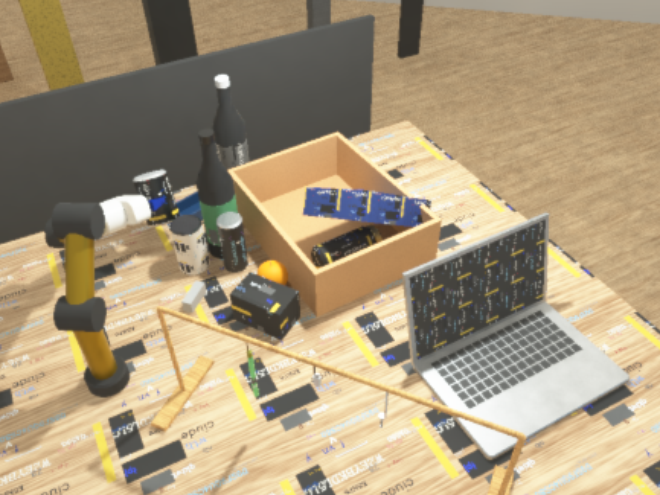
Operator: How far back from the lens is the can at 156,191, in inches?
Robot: 52.0in
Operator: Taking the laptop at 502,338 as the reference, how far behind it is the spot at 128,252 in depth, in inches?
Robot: 8.3in
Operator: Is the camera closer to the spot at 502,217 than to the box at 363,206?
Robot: nope
